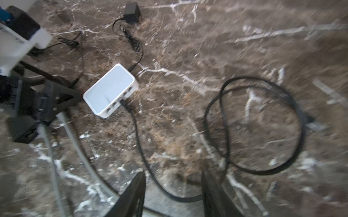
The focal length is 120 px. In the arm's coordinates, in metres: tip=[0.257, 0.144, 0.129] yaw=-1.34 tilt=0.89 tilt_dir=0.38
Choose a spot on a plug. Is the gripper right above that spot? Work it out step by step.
Plug: pixel (123, 102)
Going straight down, the gripper lands at: (185, 169)
Error right in the picture ~ -0.121 m
Error up in the picture ~ 0.117 m
Picture right, in the arm's axes = (cos(yaw), sin(yaw)) = (cos(-1.34), sin(-1.34)) = (0.229, -0.973)
Picture up, in the arm's axes = (-sin(yaw), cos(yaw)) = (0.973, 0.229)
Move = error right * picture right + error up * picture up = -0.121 * (0.229, -0.973) + 0.117 * (0.973, 0.229) = (0.086, 0.145) m
Target = tip + move = (0.257, 0.144) + (0.086, 0.145) = (0.343, 0.289) m
Length of the move = sqrt(0.086**2 + 0.145**2) = 0.169 m
Lined up (within 0.02 m)? 0.169 >= 0.02, so no
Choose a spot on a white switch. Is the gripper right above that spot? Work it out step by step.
White switch: pixel (111, 90)
Going straight down, the gripper lands at: (185, 169)
Error right in the picture ~ -0.148 m
Error up in the picture ~ 0.143 m
Picture right, in the arm's axes = (cos(yaw), sin(yaw)) = (cos(-1.34), sin(-1.34)) = (0.229, -0.973)
Picture up, in the arm's axes = (-sin(yaw), cos(yaw)) = (0.973, 0.229)
Move = error right * picture right + error up * picture up = -0.148 * (0.229, -0.973) + 0.143 * (0.973, 0.229) = (0.105, 0.177) m
Target = tip + move = (0.257, 0.144) + (0.105, 0.177) = (0.362, 0.321) m
Length of the move = sqrt(0.105**2 + 0.177**2) = 0.206 m
Lined up (within 0.02 m)? 0.206 >= 0.02, so no
